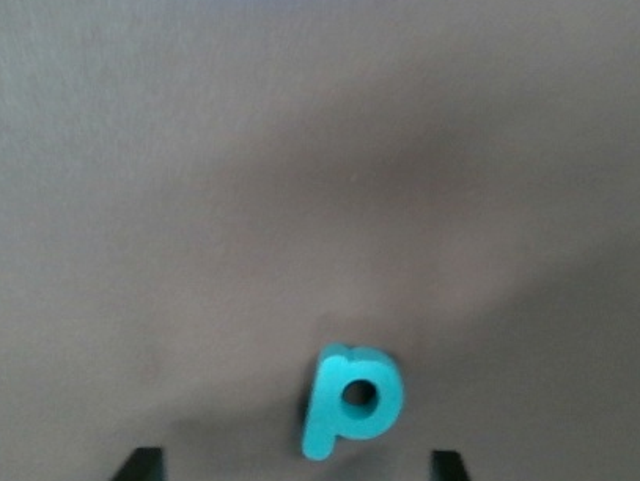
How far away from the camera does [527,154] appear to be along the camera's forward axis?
6.20 inches

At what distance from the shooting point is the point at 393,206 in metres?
0.159

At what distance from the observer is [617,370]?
6.74 inches

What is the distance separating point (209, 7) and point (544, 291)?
11.4 centimetres

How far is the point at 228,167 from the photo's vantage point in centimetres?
15.6

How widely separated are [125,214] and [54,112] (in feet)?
0.097

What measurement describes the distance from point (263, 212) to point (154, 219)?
0.028 meters

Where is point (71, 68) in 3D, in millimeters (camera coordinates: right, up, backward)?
(-60, 42, -150)

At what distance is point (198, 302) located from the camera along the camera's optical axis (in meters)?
0.163

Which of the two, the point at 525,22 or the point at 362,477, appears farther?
the point at 362,477

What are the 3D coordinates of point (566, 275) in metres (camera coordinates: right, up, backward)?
(0.068, -0.010, -0.165)

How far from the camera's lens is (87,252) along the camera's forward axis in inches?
6.26

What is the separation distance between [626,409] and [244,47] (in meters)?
0.147

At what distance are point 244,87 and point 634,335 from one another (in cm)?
12.8

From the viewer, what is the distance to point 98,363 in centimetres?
16.5

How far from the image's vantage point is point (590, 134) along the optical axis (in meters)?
0.157

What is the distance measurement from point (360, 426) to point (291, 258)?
49mm

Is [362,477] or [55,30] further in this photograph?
[362,477]

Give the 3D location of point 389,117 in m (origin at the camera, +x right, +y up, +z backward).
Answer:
(0.018, 0.031, -0.155)

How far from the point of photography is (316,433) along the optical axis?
163mm
